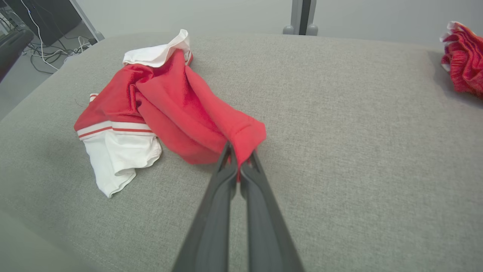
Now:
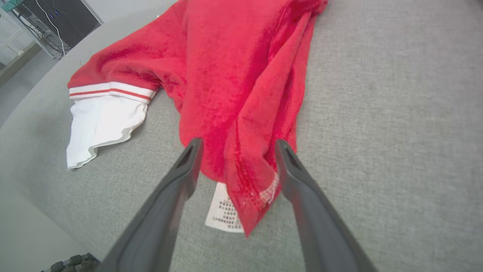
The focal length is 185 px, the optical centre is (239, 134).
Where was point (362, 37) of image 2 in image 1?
[364, 109]
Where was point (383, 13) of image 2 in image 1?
[376, 89]
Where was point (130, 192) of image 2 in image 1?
[176, 225]
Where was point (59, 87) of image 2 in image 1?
[69, 105]
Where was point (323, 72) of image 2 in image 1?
[338, 134]
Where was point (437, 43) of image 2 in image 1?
[415, 121]
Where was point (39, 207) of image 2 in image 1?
[62, 237]
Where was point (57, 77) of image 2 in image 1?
[64, 93]
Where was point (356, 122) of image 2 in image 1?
[365, 178]
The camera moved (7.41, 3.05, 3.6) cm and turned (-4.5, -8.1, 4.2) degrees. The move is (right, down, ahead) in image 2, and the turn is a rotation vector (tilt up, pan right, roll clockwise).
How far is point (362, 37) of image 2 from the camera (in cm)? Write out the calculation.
Same point in image 1: (364, 109)
Lens distortion: small
With the camera's turn undone = (364, 109) rotated by (4.5, 8.1, -4.2) degrees = (406, 79)
Shift in x = 406 - 362 = 44 px
Pixels from centre = 406 - 239 = 167 px
Depth = (focal length × move right - pixels from centre × move ahead) / shift = (185 × 7.41 - 167 × 3.6) / 44 = (1370.85 - 601.2) / 44 = 769.65 / 44 = 17.5 cm
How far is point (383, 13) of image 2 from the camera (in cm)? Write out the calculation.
Same point in image 1: (376, 89)
Lens distortion: too large to triangulate
Depth ≈ 19.0 cm
